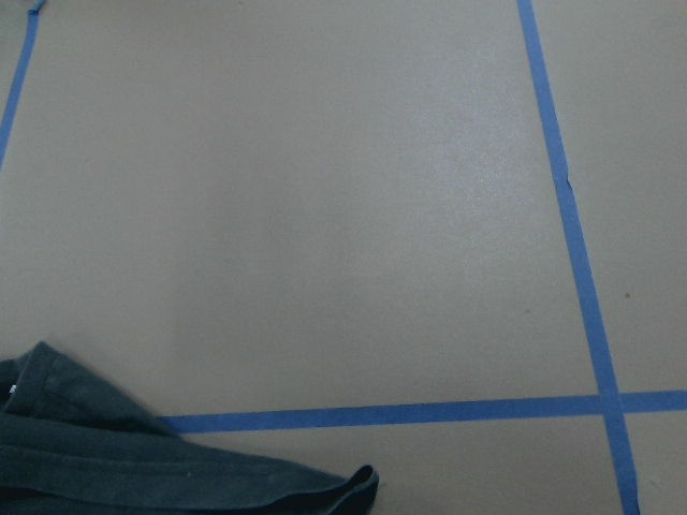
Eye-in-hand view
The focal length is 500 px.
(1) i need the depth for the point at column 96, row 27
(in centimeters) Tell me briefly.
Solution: 41.1 cm or so.
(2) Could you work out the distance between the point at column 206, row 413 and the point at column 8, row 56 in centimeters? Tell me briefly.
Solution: Close to 35.2 cm.
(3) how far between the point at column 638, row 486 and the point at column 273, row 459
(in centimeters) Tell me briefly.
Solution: Roughly 18.3 cm in a straight line.
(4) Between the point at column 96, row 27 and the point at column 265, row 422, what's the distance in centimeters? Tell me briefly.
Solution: It comes to 35.3 cm.
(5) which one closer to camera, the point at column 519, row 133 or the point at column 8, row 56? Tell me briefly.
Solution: That would be the point at column 519, row 133.
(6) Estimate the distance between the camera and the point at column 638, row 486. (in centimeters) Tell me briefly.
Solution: I'd say 24.1 cm.
